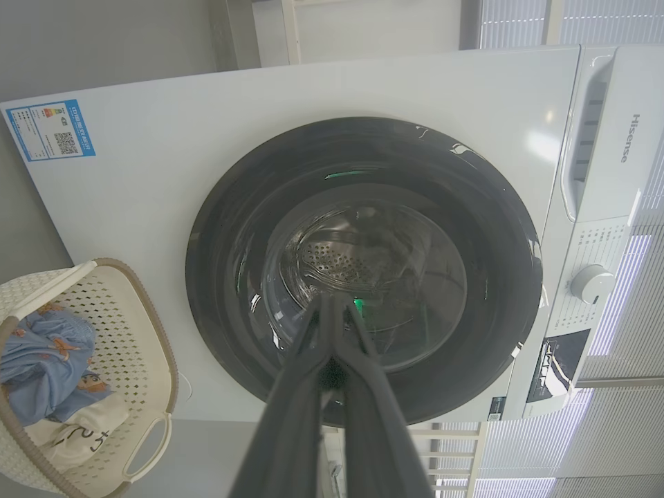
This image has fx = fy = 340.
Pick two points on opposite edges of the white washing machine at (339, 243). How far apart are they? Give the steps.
True size ~ 79.7 cm
Opposite edges: (73, 258), (629, 227)
Size in the image = sqrt((629 - 73)**2 + (258 - 227)**2) = 557 px
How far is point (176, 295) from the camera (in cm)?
52.4
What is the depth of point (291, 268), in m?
0.541
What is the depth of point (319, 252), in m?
0.527
